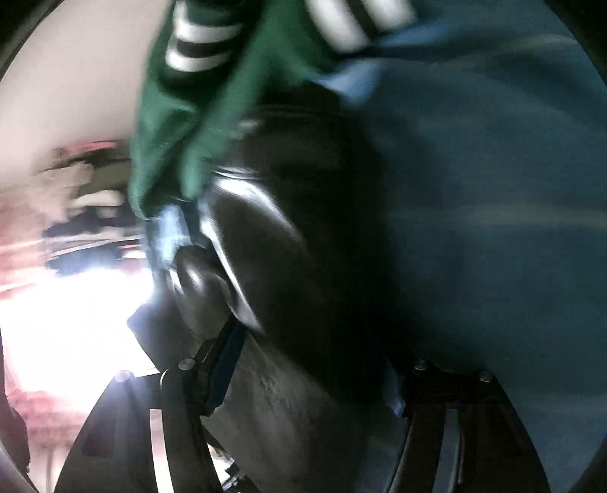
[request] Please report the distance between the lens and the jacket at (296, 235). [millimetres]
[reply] Approximately 83 mm
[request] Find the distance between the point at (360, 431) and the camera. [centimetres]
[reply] Approximately 9.0 cm
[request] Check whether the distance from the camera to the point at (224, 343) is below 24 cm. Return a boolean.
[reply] True
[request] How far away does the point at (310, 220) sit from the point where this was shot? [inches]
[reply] Approximately 3.3 in
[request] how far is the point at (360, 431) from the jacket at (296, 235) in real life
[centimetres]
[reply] Approximately 9.9 cm
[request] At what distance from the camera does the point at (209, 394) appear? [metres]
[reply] Approximately 0.069 m
